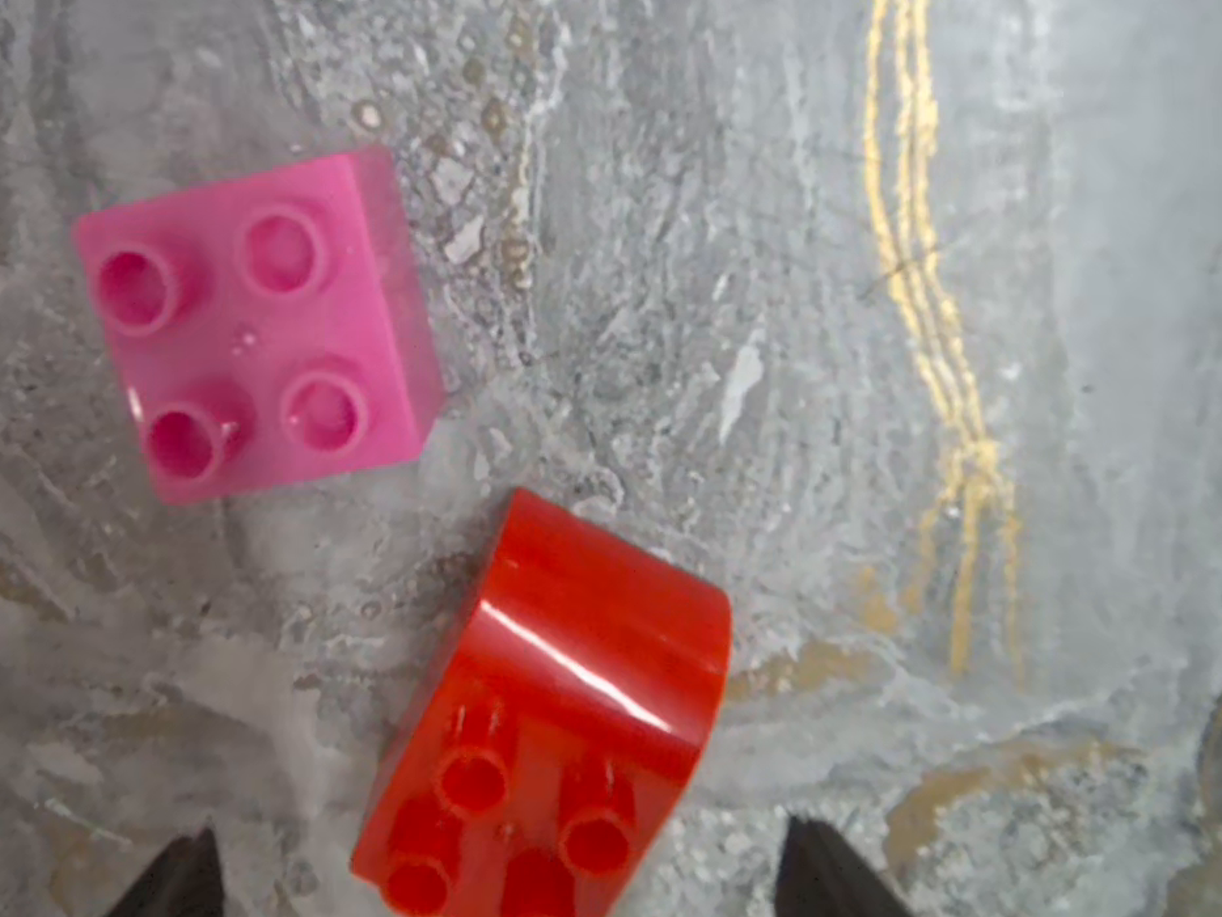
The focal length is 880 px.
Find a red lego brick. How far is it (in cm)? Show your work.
Location: (554, 738)
Opposite edges: (432, 689), (672, 806)
Apparent size = sqrt((672 - 432)^2 + (806 - 689)^2) = 267 px
True size: about 3.0 cm
Distance = focal length * true size / apparent size = 880 * 3.0 / 267 = 9.9 cm
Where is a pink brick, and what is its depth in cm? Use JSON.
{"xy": [257, 301], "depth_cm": 9.2}
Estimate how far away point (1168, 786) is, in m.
0.116
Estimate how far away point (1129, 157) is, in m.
0.098
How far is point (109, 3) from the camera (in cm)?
10.4
